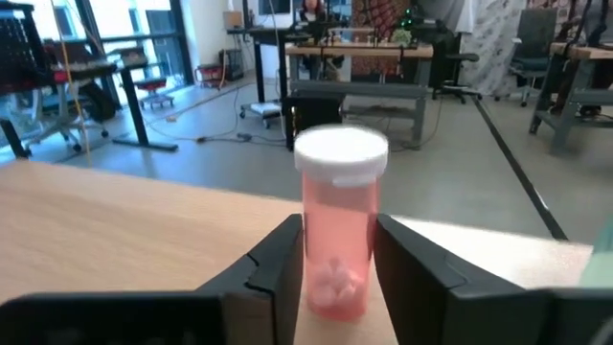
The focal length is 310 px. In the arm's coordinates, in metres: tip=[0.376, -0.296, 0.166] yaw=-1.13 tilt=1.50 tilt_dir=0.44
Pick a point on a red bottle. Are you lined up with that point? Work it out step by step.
Red bottle: pixel (340, 230)
Going straight down, the gripper lands at: (342, 225)
Gap right in the picture ≈ -0.002 m
Gap up in the picture ≈ -0.016 m
Picture right, in the arm's axes = (cos(yaw), sin(yaw)) = (cos(-1.13), sin(-1.13)) = (0.427, -0.904)
Picture up, in the arm's axes = (-sin(yaw), cos(yaw)) = (0.904, 0.427)
Move = gap right * picture right + gap up * picture up = -0.002 * (0.427, -0.904) + (-0.016) * (0.904, 0.427) = (-0.015, -0.005) m
Goal = tip + move = (0.376, -0.296) + (-0.015, -0.005) = (0.361, -0.301) m
Length of the move = sqrt((-0.015)^2 + (-0.005)^2) = 0.016 m
Lined up (within 0.02 m)? 0.016 < 0.02, so yes
